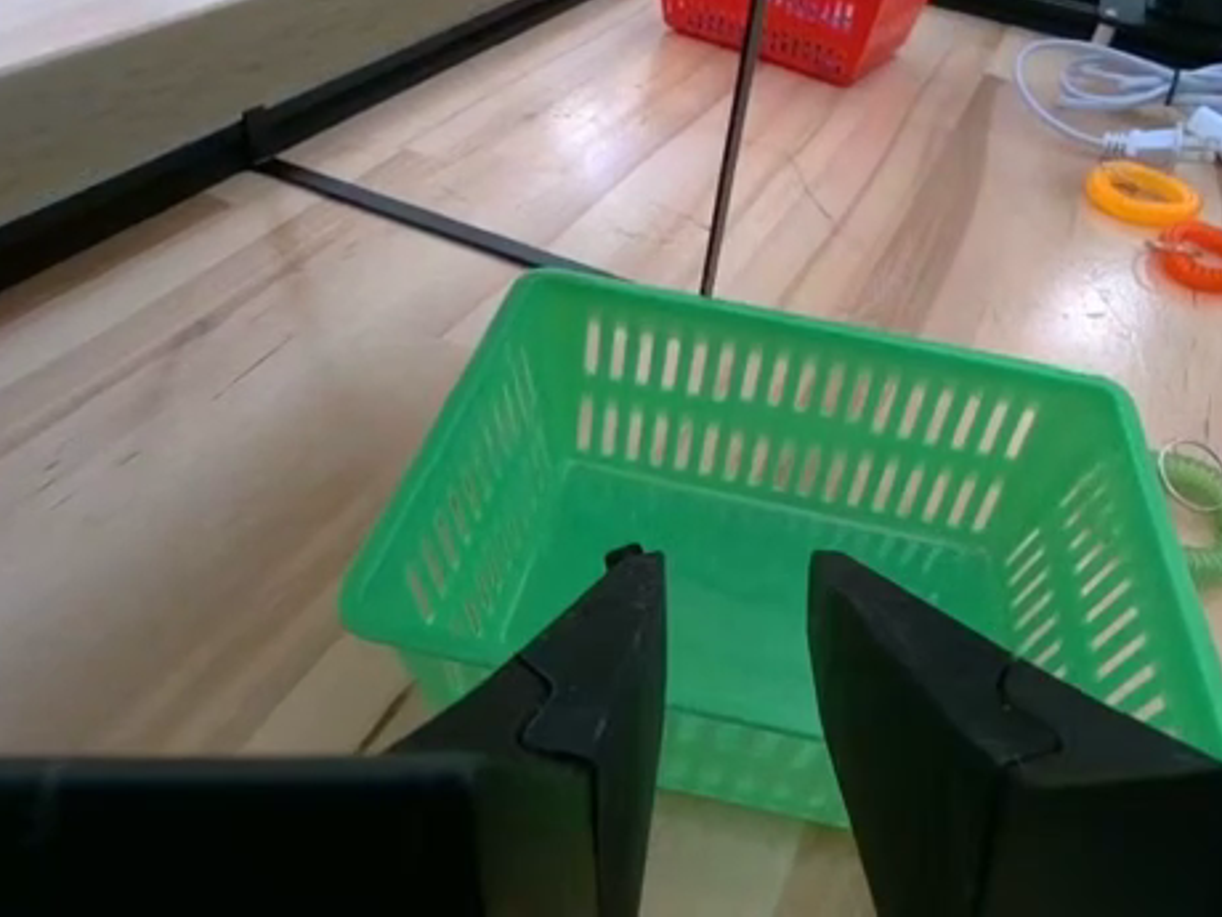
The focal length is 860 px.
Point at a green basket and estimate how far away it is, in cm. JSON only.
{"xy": [742, 437], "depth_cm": 23.7}
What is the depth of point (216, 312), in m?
0.293
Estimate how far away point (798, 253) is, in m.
0.356
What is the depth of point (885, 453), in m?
0.232
